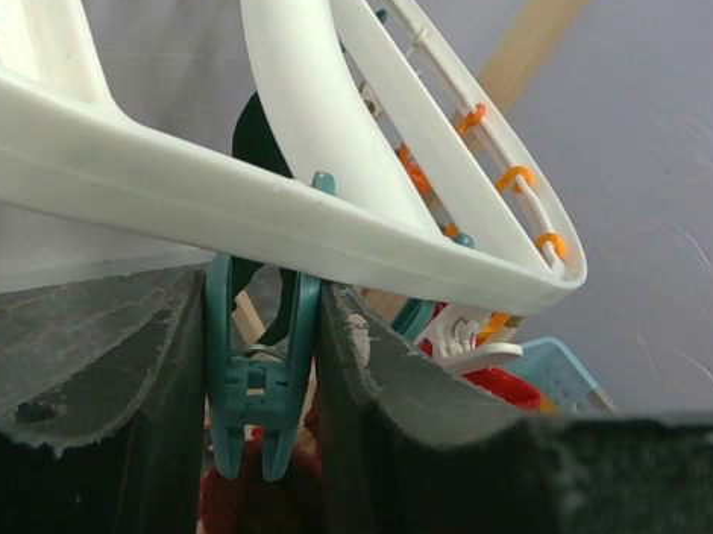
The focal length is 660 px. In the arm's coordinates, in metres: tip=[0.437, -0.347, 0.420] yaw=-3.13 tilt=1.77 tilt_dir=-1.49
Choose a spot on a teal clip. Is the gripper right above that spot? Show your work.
Teal clip: at (244, 369)
Where the gripper would land: (262, 282)
Error right in the image: about -0.003 m
Error up in the image: about -0.024 m
Image right, in the arm's axes = (cos(yaw), sin(yaw)) = (cos(-3.13), sin(-3.13)) = (-1.000, -0.012)
Image up, in the arm's axes = (-sin(yaw), cos(yaw)) = (0.012, -1.000)
Move = error right * image right + error up * image up = -0.003 * (-1.000, -0.012) + (-0.024) * (0.012, -1.000) = (0.003, 0.024) m
Target = tip + move = (0.437, -0.347) + (0.003, 0.024) = (0.440, -0.323) m
Distance to move = sqrt(0.003^2 + 0.024^2) = 0.024 m
Lined up (within 0.02 m)? 0.024 >= 0.02, so no
